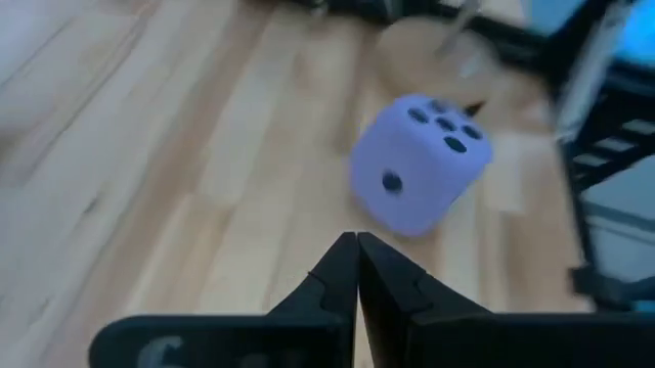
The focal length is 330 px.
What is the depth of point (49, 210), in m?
0.24
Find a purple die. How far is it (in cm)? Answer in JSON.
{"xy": [422, 151], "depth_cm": 22.7}
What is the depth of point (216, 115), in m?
0.31
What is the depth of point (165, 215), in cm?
25.6
